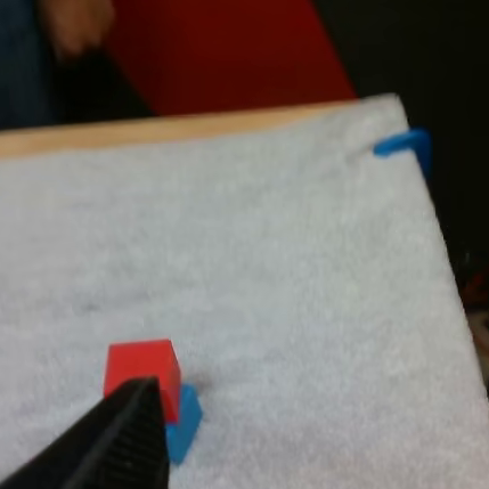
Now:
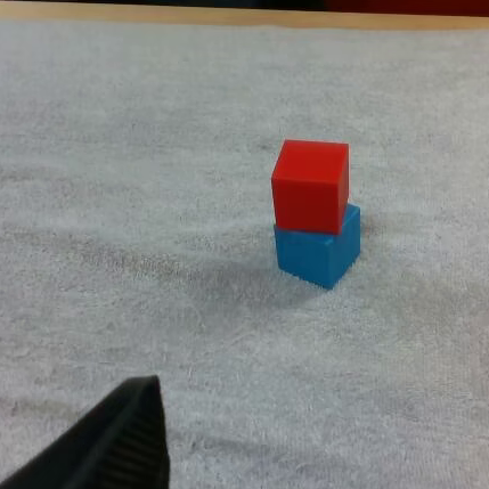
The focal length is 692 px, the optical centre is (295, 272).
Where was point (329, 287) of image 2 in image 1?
[180, 461]
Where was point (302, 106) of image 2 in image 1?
[120, 249]
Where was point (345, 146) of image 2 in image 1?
[168, 339]
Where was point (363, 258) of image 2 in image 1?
[206, 419]
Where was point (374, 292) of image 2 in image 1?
[222, 457]
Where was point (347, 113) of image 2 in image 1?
[164, 250]
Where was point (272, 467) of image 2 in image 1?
out of view
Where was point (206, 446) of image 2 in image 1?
out of view
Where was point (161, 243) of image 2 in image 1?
[6, 448]
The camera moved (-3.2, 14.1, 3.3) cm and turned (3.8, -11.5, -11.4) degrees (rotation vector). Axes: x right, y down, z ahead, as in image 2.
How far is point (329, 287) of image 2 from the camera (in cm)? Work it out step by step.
In image 1: (180, 461)
Lens distortion: small
Without the rotation = (180, 461) rotated by (-3.8, 11.5, 11.4) degrees = (279, 494)
Shift in y = 494 - 287 = 207 px
Pixels from centre = 494 - 272 = 222 px
Depth = (focal length * move down - pixels from centre * move ahead) / shift = (692 * 14.1 - 222 * 3.3) / 207 = (9757.2 - 732.6) / 207 = 9024.6 / 207 = 43.6 cm
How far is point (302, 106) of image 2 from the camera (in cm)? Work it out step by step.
In image 1: (120, 249)
Lens distortion: small
Without the rotation = (120, 249) rotated by (-3.8, 11.5, 11.4) degrees = (265, 275)
Shift in y = 275 - 106 = 169 px
Pixels from centre = 275 - 272 = 3 px
Depth = (focal length * move down - pixels from centre * move ahead) / shift = (692 * 14.1 - 3 * 3.3) / 169 = (9757.2 - 9.9) / 169 = 9747.3 / 169 = 57.7 cm
